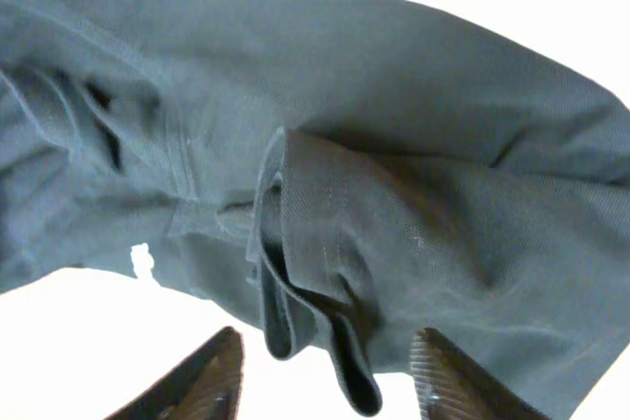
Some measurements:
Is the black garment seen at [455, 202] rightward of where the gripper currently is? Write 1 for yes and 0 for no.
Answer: 1
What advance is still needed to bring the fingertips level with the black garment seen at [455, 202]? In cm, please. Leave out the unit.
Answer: 5.5
